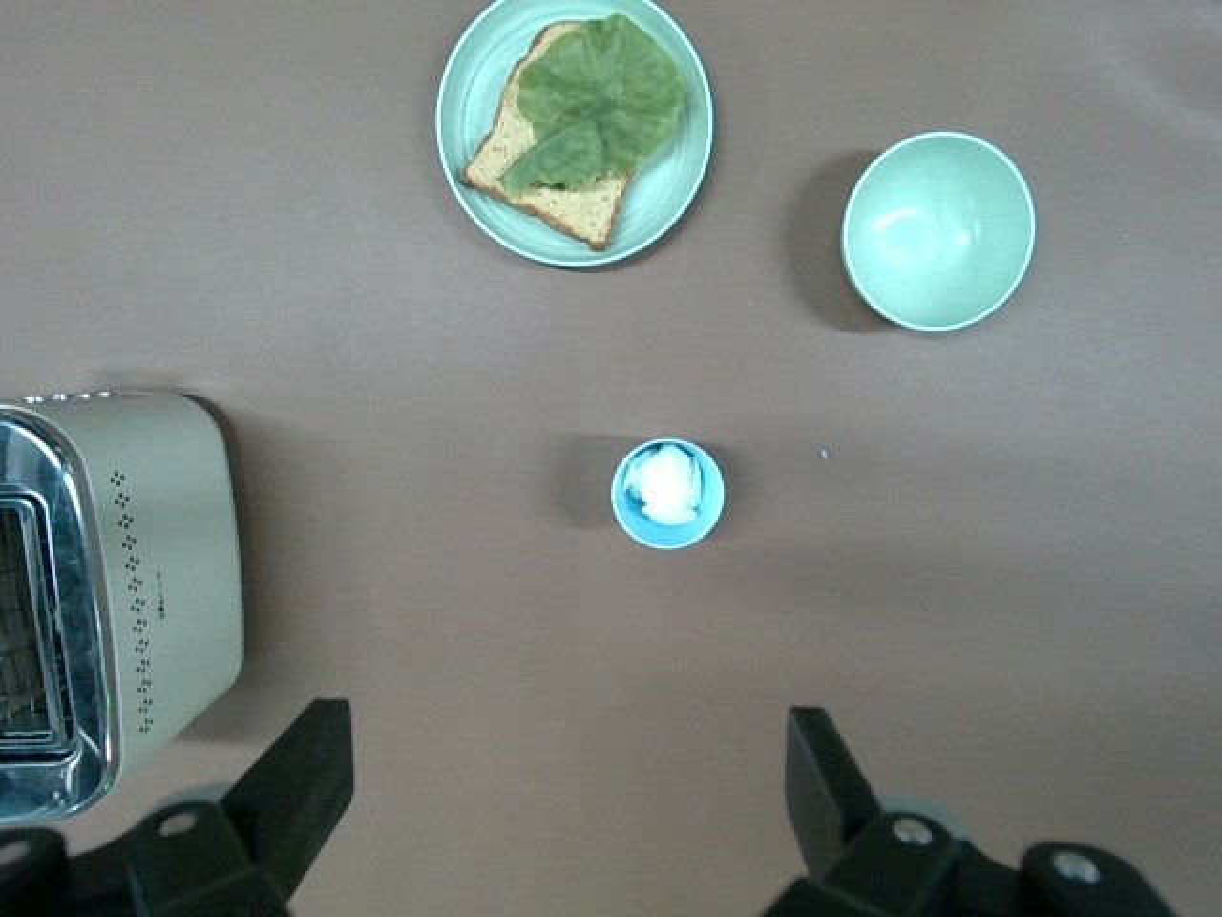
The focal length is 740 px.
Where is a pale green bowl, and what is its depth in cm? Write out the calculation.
Pixel: (940, 214)
Edges: (938, 132), (938, 329)
Size in the image = 329 - 132 = 197 px
True size ≈ 13.5 cm
Depth = focal length × true size / size in the image = 740 × 13.5 / 197 = 50.7 cm
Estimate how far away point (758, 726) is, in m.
0.62
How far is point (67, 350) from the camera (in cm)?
57.4
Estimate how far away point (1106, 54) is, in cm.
54.7
